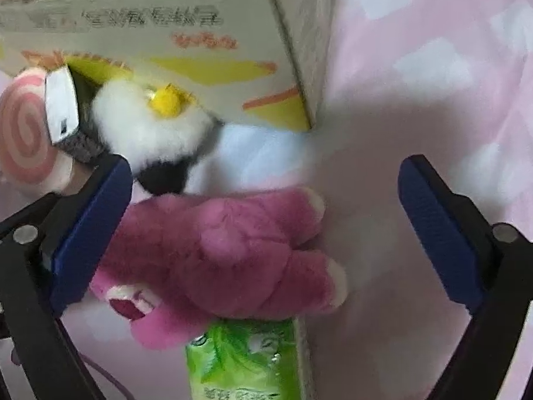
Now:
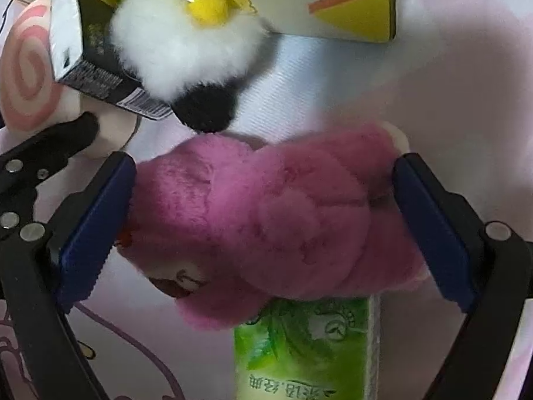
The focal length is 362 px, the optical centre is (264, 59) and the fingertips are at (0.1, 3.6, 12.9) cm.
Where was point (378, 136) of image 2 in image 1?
[297, 196]
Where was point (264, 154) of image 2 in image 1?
[208, 203]
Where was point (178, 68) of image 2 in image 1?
[141, 147]
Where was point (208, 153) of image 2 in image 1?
[164, 204]
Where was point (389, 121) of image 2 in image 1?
[309, 187]
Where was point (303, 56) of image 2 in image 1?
[241, 139]
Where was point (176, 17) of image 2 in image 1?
[140, 108]
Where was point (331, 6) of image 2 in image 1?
[259, 105]
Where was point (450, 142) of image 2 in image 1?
[361, 208]
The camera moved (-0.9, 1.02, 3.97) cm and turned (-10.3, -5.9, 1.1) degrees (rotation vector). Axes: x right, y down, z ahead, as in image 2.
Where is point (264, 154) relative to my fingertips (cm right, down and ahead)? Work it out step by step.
Same point in image 1: (208, 203)
Lens distortion: too large to triangulate
Estimated depth ≈ 9.9 cm
Right of the camera = (x - centre x) × depth / focal length = (264 - 264) × 9.9 / 362 = 0.0 cm
Down from the camera = (y - centre y) × depth / focal length = (154 - 59) × 9.9 / 362 = 2.6 cm
From the fingertips = (right, down, depth) - fingertips = (0.0, 2.6, 9.9) - (0.1, 3.6, 12.9) = (-0.1, -1.0, -3.0) cm
Would closing now pinch that exact spot? maybe
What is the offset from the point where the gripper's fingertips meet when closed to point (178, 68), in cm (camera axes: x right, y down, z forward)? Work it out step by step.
Same point in image 1: (141, 147)
Lens distortion: too large to triangulate
Estimated depth ≈ 12.2 cm
Right of the camera = (x - centre x) × depth / focal length = (178 - 264) × 12.2 / 362 = -2.9 cm
Down from the camera = (y - centre y) × depth / focal length = (68 - 59) × 12.2 / 362 = 0.3 cm
From the fingertips = (right, down, depth) - fingertips = (-2.9, 0.3, 12.2) - (0.1, 3.6, 12.9) = (-3.0, -3.3, -0.7) cm
Would closing now pinch that exact spot? no
